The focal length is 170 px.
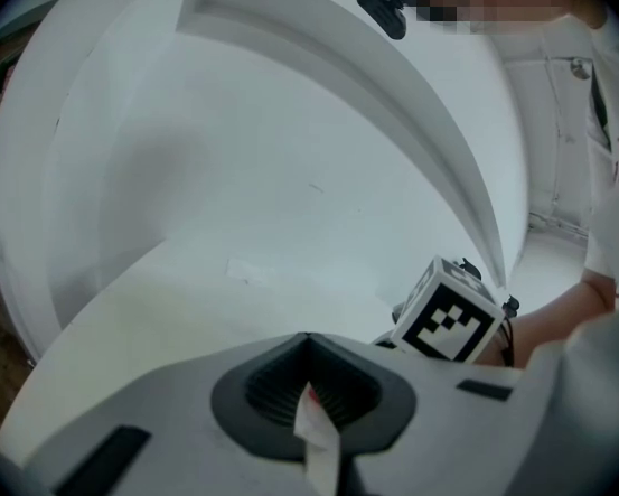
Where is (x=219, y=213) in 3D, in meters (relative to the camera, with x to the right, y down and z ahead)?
(-0.227, -0.089, 0.396)

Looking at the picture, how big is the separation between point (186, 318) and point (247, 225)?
281 millimetres

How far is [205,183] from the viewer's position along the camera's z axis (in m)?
0.361

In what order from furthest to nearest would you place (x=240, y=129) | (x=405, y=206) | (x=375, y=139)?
(x=405, y=206)
(x=375, y=139)
(x=240, y=129)

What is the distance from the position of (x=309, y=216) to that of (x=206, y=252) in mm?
303

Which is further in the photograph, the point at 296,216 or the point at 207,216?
the point at 296,216

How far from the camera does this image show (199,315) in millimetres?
224

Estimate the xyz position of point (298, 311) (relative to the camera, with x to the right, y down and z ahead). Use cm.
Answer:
(-2.5, 14.2, 36.0)

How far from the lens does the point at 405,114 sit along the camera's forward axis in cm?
48.2

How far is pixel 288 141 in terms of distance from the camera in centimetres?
39.7

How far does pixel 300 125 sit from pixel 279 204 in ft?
0.725

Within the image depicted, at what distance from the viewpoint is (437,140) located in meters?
0.529

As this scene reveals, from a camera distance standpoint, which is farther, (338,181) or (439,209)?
(439,209)

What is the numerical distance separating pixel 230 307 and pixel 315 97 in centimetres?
55.4

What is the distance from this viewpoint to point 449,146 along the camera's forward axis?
51.1 centimetres

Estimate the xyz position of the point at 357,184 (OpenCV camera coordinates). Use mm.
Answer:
(152, -203, 506)

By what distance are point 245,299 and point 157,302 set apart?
0.530ft

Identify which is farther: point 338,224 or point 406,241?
point 406,241

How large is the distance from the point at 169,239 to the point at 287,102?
0.468 meters

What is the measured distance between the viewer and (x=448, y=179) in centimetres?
67.1

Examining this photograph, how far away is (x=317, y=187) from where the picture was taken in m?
0.465

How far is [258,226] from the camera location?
0.442 meters

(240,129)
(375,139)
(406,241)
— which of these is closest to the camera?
(240,129)
